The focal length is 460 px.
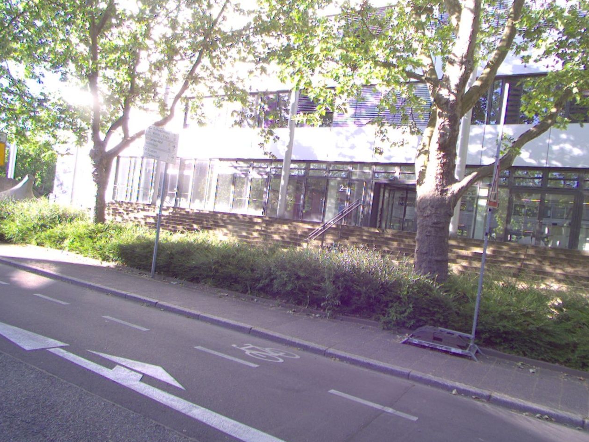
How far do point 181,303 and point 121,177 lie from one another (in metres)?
27.1

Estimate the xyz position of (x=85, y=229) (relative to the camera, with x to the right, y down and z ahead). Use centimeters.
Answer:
(-613, 24, 1341)

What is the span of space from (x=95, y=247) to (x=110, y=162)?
3108mm

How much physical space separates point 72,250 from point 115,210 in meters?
11.6

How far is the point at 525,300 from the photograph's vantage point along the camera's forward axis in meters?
8.14

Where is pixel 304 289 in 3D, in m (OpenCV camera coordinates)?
(0.20, 1.34, 9.30)

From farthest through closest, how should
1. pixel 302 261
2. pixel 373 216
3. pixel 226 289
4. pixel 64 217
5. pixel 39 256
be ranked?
1. pixel 373 216
2. pixel 64 217
3. pixel 39 256
4. pixel 226 289
5. pixel 302 261

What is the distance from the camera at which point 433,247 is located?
28.3 ft

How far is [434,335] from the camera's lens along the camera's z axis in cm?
726

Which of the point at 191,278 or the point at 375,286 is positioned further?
the point at 191,278

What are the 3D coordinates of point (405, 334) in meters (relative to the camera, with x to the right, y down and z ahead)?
(1.94, 1.91, 8.00)

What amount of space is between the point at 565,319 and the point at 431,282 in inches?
90.0

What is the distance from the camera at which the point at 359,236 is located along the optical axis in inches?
689

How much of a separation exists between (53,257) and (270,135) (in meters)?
6.83

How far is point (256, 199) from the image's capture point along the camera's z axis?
30917mm

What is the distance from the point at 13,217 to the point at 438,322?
45.3 ft

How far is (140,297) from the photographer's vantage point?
29.2 feet

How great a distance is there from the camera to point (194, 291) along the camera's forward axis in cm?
1025

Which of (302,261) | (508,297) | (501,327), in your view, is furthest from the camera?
(302,261)

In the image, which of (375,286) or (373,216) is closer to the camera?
(375,286)

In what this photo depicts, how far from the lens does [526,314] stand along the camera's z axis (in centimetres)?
756

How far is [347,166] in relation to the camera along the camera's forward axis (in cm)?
2558
